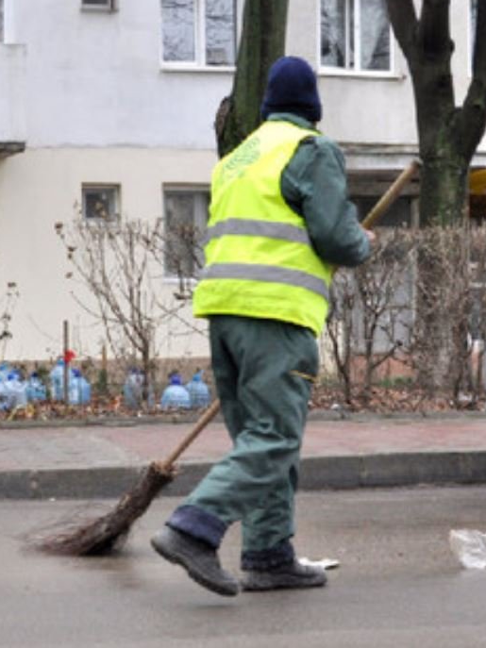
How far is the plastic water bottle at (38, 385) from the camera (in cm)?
1294.5
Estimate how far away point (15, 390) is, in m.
12.680
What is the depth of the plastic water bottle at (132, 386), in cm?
1299.2
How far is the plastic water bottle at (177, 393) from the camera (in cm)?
1303.1
